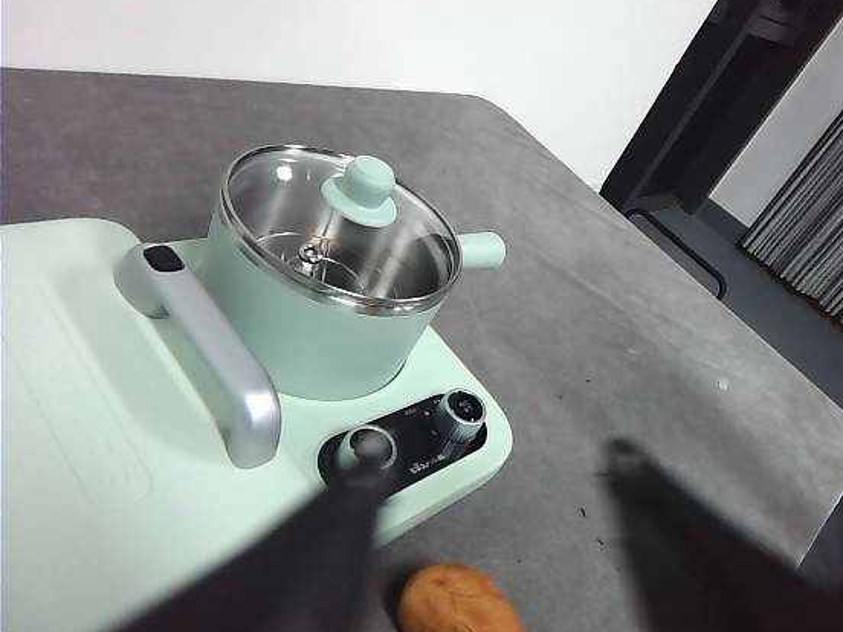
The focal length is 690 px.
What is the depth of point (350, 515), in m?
0.10
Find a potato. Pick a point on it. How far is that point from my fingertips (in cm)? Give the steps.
Where the fingertips would meet: pixel (505, 463), depth: about 12.3 cm
Potato: pixel (463, 617), depth: about 39.4 cm
Ahead = object depth - fingertip depth = 39.4 - 12.3 = 27.1 cm
Right of the fingertips: about -2.2 cm
Down from the fingertips: about 15.2 cm
Straight-line distance = sqrt(ahead^2 + right^2 + down^2) = sqrt(27.1^2 + (-2.2)^2 + 15.2^2) = 31.1 cm
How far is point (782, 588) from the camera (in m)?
0.08
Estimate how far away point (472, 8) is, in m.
1.00
